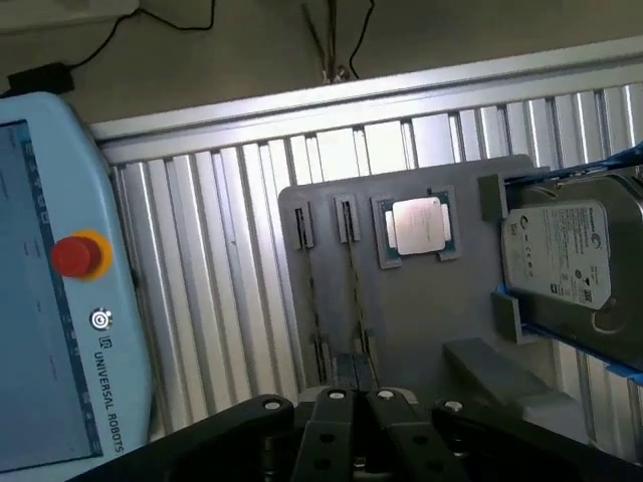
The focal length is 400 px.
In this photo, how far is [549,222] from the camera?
0.806 feet

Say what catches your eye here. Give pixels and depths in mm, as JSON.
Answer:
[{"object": "processor chip", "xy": [417, 225], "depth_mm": 307}, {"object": "hard drive", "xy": [564, 252], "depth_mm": 234}, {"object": "grey holder", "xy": [423, 322], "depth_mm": 324}, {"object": "slatted desk", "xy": [221, 300], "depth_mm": 339}, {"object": "ram", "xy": [355, 289], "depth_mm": 322}, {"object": "teach pendant", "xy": [61, 300], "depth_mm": 298}]

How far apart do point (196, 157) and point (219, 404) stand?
21.3 centimetres

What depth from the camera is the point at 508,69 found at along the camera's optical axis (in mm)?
322

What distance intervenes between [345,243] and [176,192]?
152 mm

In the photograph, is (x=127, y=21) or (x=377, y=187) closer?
(x=377, y=187)

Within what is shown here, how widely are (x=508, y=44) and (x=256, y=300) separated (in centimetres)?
117.3

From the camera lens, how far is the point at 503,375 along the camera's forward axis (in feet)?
0.783

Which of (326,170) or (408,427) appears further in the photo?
(326,170)

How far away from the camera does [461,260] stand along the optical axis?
1.052 ft

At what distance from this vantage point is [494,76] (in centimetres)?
32.5

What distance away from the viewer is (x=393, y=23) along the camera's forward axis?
113.0cm

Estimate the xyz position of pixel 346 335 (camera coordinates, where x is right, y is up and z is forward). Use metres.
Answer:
(0.021, -0.074, 0.325)

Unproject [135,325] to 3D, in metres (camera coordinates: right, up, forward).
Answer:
(-0.141, -0.061, 0.298)

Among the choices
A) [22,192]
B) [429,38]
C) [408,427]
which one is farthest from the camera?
[429,38]

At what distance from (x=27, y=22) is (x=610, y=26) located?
1.691m

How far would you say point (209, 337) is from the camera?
33.9 centimetres

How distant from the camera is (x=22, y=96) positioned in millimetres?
289
